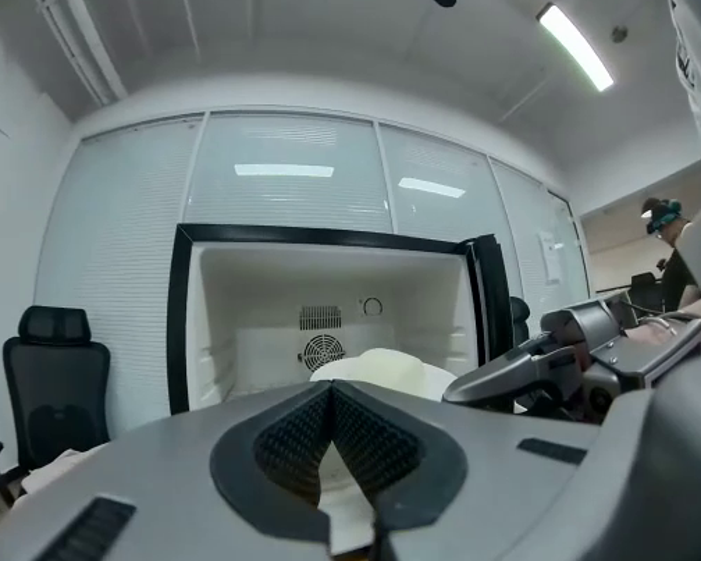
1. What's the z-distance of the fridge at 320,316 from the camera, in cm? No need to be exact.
41 centimeters
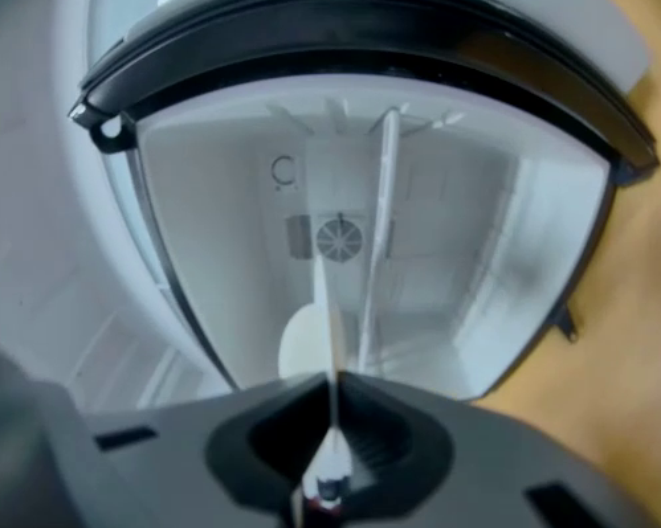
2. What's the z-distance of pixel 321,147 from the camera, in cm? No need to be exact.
28 centimeters
